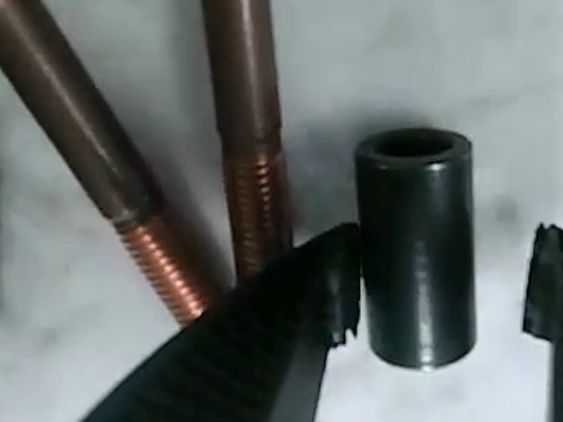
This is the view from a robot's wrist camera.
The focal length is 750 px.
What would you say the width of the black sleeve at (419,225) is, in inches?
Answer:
around 0.7 in
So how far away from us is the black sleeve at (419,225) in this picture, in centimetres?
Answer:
around 11.0 cm
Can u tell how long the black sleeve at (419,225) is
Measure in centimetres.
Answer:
around 3.7 cm
